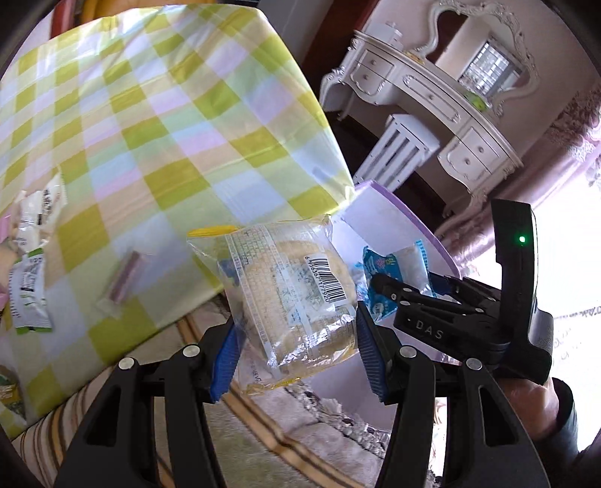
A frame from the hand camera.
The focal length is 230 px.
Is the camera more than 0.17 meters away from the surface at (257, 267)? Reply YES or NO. NO
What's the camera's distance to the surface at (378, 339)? 8.5 centimeters
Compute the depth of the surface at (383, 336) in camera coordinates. 8.6 centimeters
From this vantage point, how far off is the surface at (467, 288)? 17.6 centimeters
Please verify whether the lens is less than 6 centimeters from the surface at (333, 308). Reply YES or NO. NO
